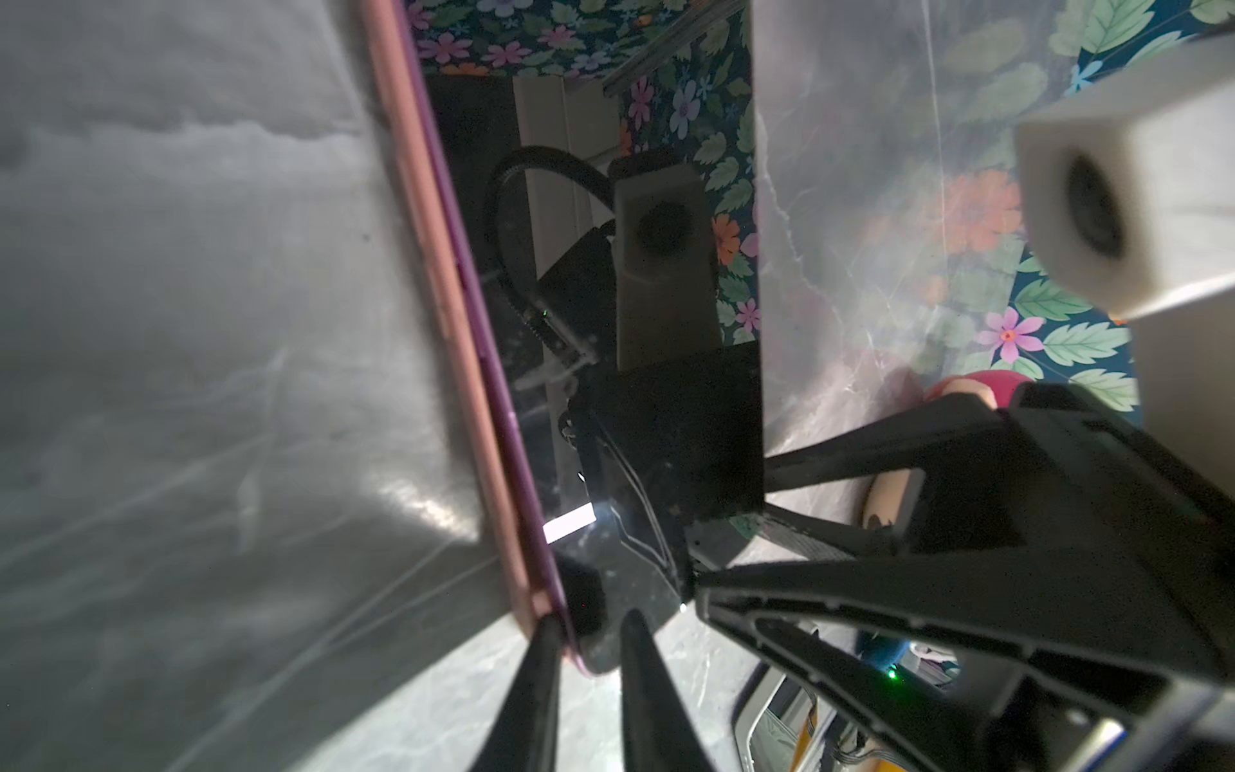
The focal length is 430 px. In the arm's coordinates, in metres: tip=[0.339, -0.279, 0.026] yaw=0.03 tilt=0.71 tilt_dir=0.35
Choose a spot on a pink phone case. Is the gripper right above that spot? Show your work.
Pink phone case: pixel (454, 301)
Spot straight below the gripper: (540, 590)
Error right in the picture ~ -0.019 m
Error up in the picture ~ 0.069 m
Picture right, in the arm's axes = (cos(yaw), sin(yaw)) = (cos(0.03), sin(0.03)) = (1.000, 0.030)
Picture up, in the arm's axes = (-sin(yaw), cos(yaw)) = (-0.030, 1.000)
Move = error right * picture right + error up * picture up = -0.019 * (1.000, 0.030) + 0.069 * (-0.030, 1.000) = (-0.021, 0.068) m
Target = tip + move = (0.339, -0.279) + (-0.021, 0.068) = (0.318, -0.211) m
Distance to move = sqrt((-0.021)**2 + 0.068**2) = 0.071 m
Lined up (within 0.02 m)? 0.071 >= 0.02, so no
